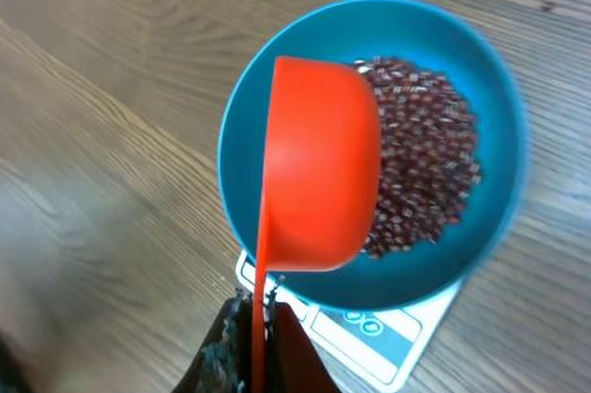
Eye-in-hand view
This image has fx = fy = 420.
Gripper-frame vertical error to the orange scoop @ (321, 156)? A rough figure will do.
up 3cm
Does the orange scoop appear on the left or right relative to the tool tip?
right
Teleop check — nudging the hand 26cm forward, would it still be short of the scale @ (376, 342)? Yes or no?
no
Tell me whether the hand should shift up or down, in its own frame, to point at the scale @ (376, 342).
down
